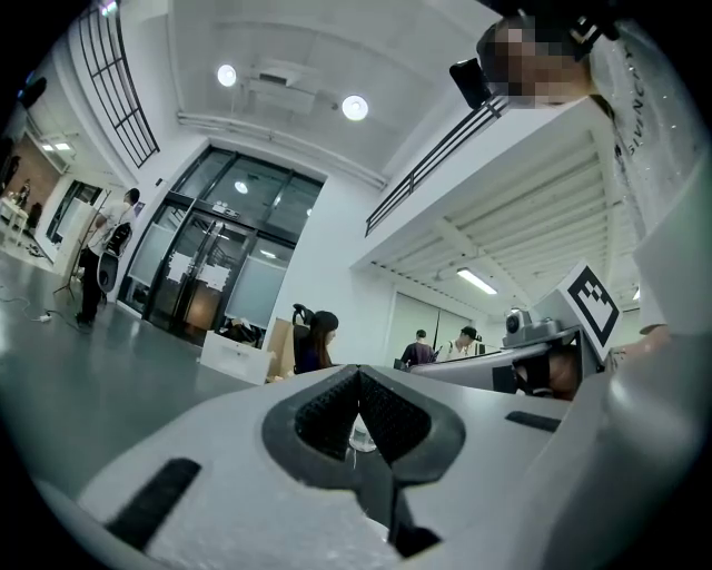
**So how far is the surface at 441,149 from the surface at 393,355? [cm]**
From the surface at 441,149 to the surface at 393,355 it is 402 centimeters.

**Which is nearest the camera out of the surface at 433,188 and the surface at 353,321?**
Between the surface at 433,188 and the surface at 353,321, the lens is nearest to the surface at 433,188.

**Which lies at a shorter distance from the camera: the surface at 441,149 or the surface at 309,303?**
Between the surface at 441,149 and the surface at 309,303, the one that comes first in depth is the surface at 441,149.

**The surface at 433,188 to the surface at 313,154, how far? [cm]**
Taking depth into account, the surface at 433,188 and the surface at 313,154 are 341 centimeters apart.

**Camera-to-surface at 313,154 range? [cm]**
The surface at 313,154 appears at a camera distance of 347 centimeters.

